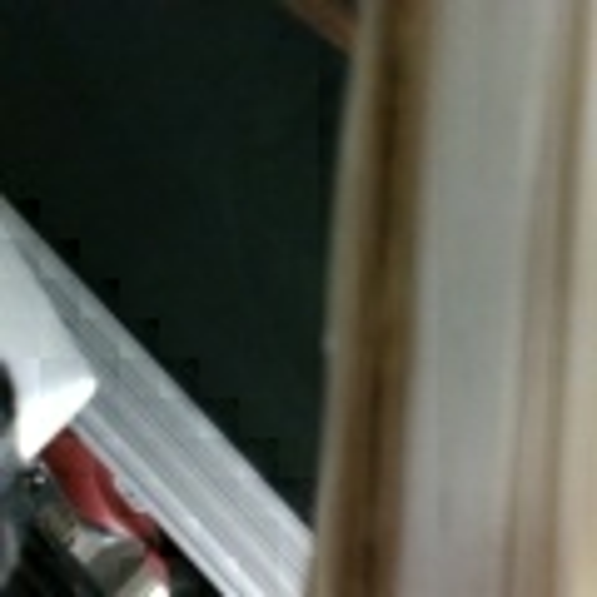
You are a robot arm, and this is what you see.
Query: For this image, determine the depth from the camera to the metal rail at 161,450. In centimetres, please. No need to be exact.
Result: 38 centimetres.
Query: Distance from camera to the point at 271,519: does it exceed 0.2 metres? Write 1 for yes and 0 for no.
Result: 1
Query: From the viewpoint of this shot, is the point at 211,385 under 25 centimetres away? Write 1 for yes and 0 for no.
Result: 0
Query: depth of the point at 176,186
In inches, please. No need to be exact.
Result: 22 inches.
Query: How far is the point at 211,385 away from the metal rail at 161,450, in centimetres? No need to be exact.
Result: 19 centimetres.
